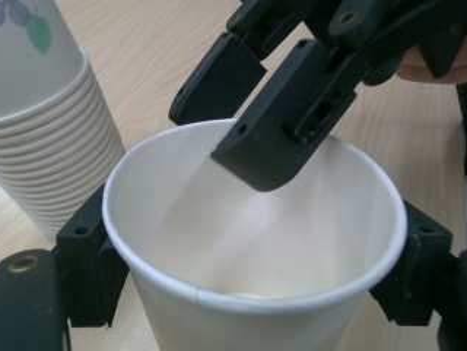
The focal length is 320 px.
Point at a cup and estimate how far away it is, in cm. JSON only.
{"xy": [257, 265], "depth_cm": 12.3}
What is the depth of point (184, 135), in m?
0.091
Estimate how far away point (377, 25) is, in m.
0.076
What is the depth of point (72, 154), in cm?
15.8
